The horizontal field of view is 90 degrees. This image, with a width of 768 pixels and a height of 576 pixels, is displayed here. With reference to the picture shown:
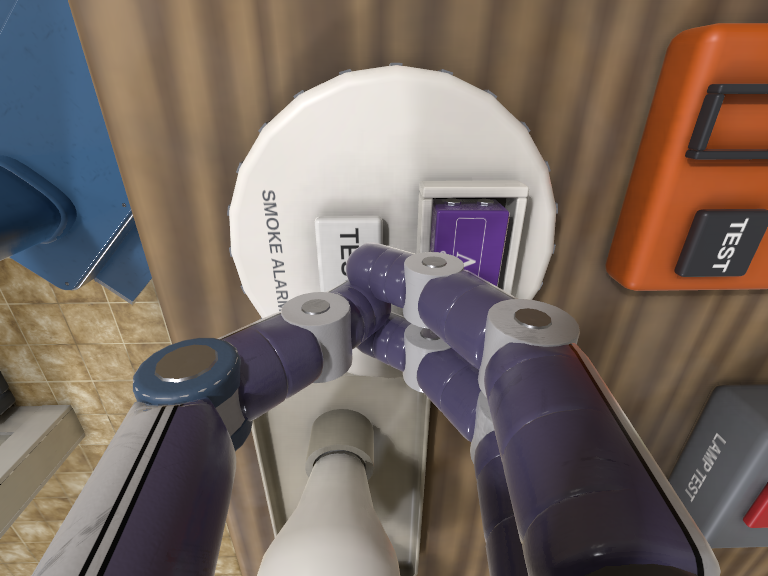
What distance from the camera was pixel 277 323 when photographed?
0.317ft

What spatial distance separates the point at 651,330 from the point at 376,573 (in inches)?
7.09

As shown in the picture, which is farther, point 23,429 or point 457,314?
point 23,429

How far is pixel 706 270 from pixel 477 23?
5.26 inches

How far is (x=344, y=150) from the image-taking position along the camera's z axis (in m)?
0.140

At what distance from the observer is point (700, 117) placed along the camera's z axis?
13.5 cm

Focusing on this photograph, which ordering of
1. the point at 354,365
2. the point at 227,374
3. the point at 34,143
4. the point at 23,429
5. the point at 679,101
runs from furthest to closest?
the point at 23,429 → the point at 34,143 → the point at 354,365 → the point at 679,101 → the point at 227,374

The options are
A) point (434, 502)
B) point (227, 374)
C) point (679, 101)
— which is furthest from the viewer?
point (434, 502)

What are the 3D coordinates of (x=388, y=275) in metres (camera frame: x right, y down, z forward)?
(0.001, -0.003, 0.107)

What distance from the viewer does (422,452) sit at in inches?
9.01

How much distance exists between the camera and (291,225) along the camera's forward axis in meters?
0.152

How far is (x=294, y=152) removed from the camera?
5.51 inches

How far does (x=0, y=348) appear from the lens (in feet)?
4.153

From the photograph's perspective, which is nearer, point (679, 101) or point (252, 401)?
point (252, 401)

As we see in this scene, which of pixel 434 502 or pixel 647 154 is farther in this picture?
pixel 434 502

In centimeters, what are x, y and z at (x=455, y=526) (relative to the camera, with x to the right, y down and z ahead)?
(5.2, 17.4, 28.2)

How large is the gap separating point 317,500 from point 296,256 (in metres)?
0.108

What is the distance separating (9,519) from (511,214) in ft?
5.543

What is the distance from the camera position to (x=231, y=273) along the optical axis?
18.5 centimetres

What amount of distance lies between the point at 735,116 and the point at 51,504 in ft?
7.694

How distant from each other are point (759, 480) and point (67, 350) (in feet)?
5.401

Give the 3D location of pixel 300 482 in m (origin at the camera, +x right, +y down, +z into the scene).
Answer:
(-0.054, 0.126, 0.251)

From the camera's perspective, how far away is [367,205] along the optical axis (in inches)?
5.89
